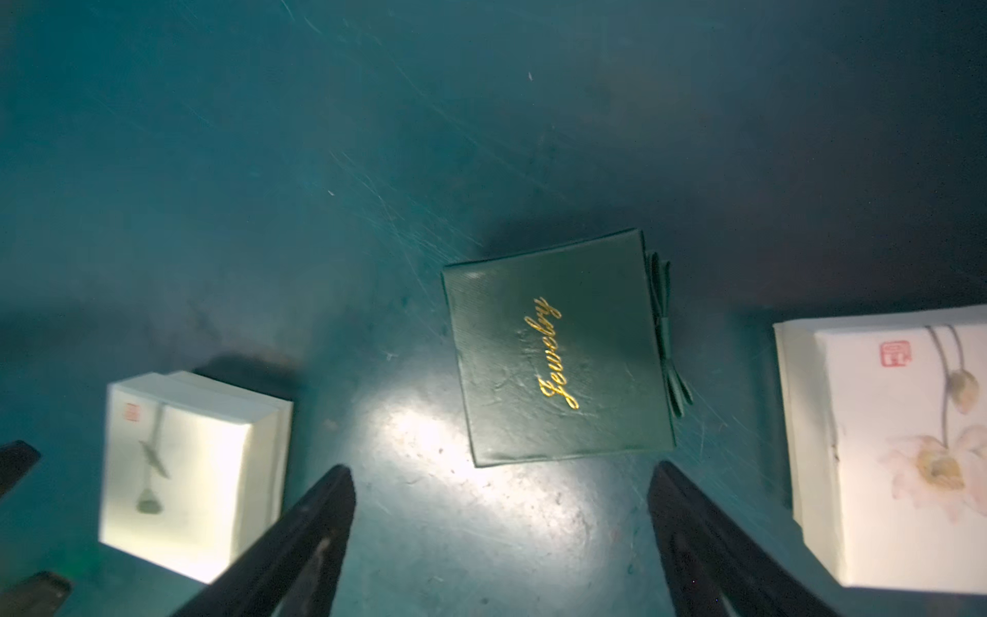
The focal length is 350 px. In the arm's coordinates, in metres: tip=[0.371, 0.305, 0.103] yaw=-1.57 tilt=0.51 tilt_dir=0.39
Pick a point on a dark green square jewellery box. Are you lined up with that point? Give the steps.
Dark green square jewellery box: at (573, 386)
Where the gripper would land: (531, 425)
Gap right in the image ~ 0.017 m
Gap up in the image ~ 0.017 m
Image right, in the arm's axes = (cos(yaw), sin(yaw)) = (cos(-1.57), sin(-1.57)) = (0.001, -1.000)
Image up, in the arm's axes = (-sin(yaw), cos(yaw)) = (1.000, 0.001)
Move = gap right * image right + gap up * image up = 0.017 * (0.001, -1.000) + 0.017 * (1.000, 0.001) = (0.017, -0.017) m
Target = tip + move = (0.371, 0.305) + (0.017, -0.017) = (0.388, 0.288) m
Length of the move = sqrt(0.017**2 + (-0.017)**2) = 0.024 m
Lined up (within 0.02 m)? 0.024 >= 0.02, so no
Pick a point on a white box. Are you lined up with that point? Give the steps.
White box: at (197, 435)
Where the gripper would land: (531, 425)
Gap right in the image ~ -0.175 m
Gap up in the image ~ -0.018 m
Image right, in the arm's axes = (cos(yaw), sin(yaw)) = (cos(-1.57), sin(-1.57)) = (0.001, -1.000)
Image up, in the arm's axes = (-sin(yaw), cos(yaw)) = (1.000, 0.001)
Move = gap right * image right + gap up * image up = -0.175 * (0.001, -1.000) + (-0.018) * (1.000, 0.001) = (-0.018, 0.175) m
Target = tip + move = (0.371, 0.305) + (-0.018, 0.175) = (0.353, 0.480) m
Length of the move = sqrt((-0.018)**2 + 0.175**2) = 0.176 m
Lined up (within 0.02 m)? 0.176 >= 0.02, so no
